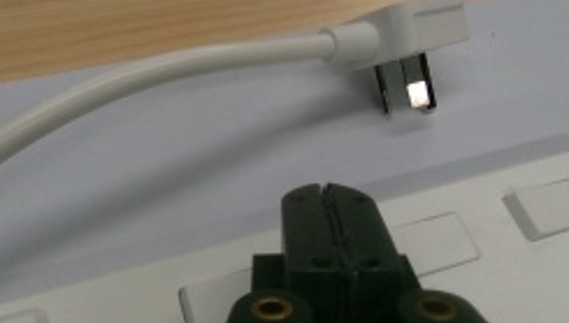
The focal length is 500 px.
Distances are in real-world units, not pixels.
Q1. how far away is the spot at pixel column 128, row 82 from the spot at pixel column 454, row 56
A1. 5.4 in

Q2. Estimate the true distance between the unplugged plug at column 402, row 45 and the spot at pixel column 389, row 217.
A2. 2.3 in

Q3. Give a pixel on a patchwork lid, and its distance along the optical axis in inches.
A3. The camera can't see the patchwork lid from here.

